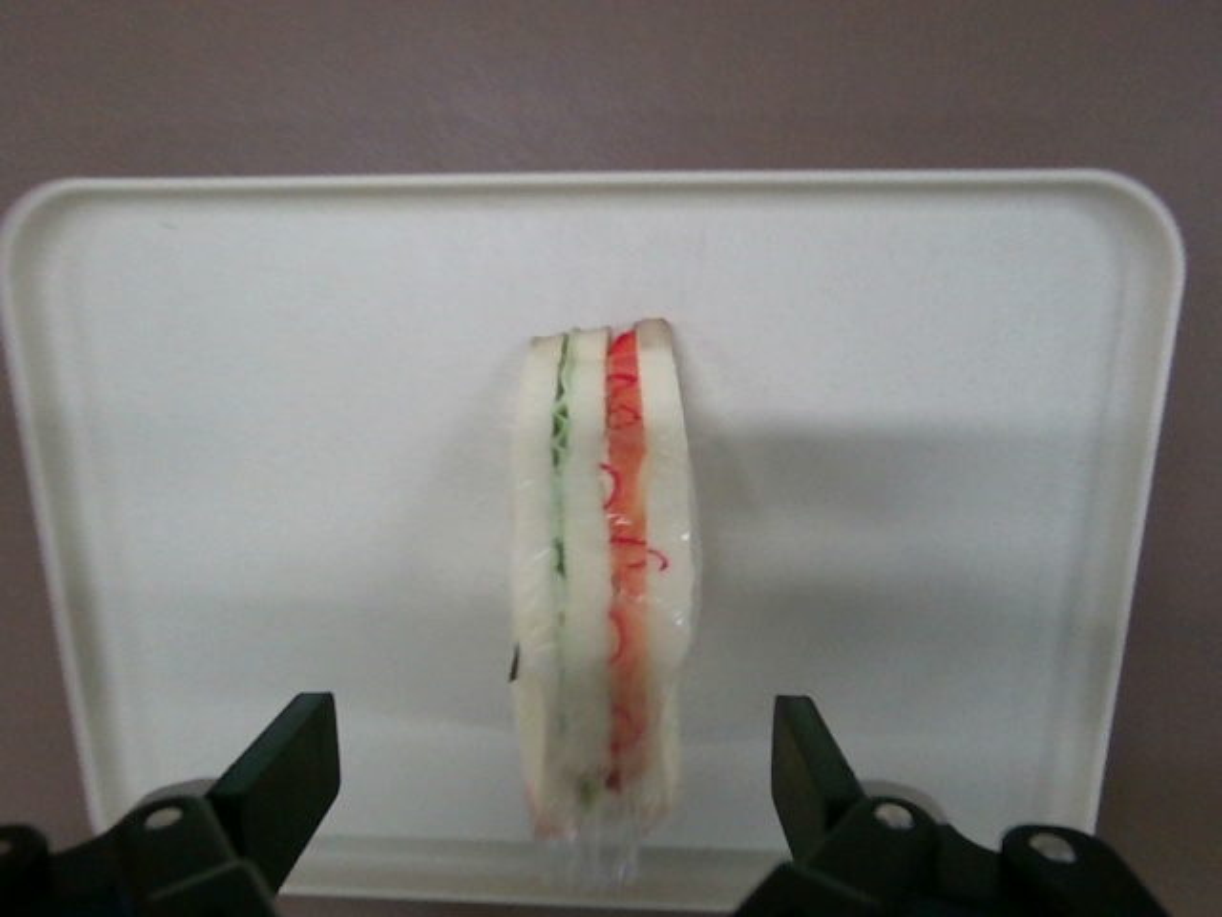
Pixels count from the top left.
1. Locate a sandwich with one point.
(606, 595)
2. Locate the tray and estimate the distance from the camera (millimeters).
(231, 421), 261 mm
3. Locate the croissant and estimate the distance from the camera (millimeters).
no croissant in this image
